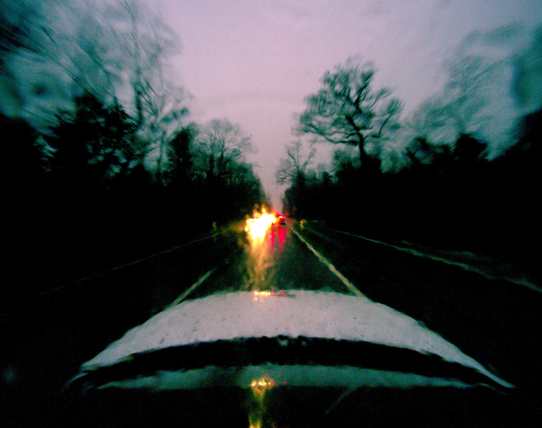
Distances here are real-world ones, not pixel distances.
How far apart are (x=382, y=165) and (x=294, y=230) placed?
39.9 ft

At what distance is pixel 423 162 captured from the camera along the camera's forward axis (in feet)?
78.9

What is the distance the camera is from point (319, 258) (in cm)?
712

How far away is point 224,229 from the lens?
23111mm

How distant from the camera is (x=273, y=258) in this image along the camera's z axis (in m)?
6.97

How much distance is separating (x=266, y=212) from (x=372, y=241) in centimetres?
1377

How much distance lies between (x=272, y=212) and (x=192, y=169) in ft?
51.6

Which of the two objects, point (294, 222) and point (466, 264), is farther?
point (294, 222)

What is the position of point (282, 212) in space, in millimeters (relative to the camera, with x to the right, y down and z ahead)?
(1367, -212, 23202)

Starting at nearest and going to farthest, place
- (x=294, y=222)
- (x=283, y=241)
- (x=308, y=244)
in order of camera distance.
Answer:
(x=308, y=244) → (x=294, y=222) → (x=283, y=241)

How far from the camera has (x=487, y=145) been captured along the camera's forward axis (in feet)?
37.7

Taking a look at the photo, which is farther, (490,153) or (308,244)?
(490,153)

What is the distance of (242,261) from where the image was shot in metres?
6.82

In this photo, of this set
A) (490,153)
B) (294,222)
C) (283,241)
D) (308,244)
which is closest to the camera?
(308,244)

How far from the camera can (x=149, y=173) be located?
25.6m

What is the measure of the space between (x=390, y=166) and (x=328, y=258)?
29248mm

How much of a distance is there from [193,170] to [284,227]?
57.7 ft

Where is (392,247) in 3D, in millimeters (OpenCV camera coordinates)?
(5625, 1540, 9361)

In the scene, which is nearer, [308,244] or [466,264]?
[466,264]

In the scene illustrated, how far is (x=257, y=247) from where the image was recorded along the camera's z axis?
9.18 meters

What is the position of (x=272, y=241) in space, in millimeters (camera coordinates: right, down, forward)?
(227, 3117, 23070)

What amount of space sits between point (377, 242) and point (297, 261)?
606 centimetres

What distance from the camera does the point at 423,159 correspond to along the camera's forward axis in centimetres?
2385
